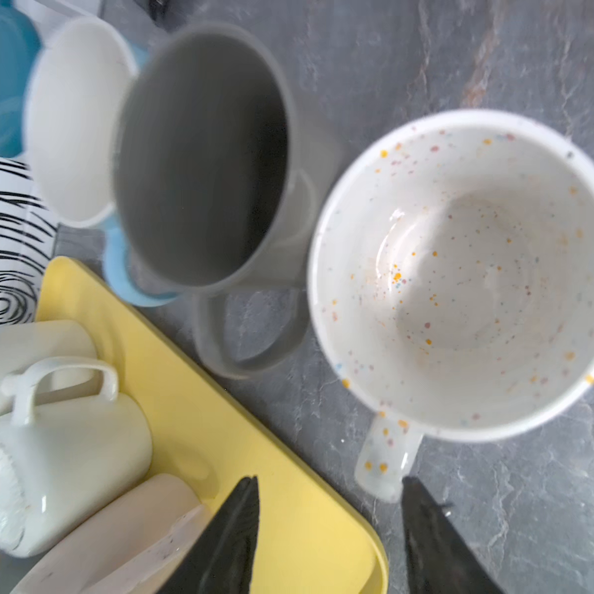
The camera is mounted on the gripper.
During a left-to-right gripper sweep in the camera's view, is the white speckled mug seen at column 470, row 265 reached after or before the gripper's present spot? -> after
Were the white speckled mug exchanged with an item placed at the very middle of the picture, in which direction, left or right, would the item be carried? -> right
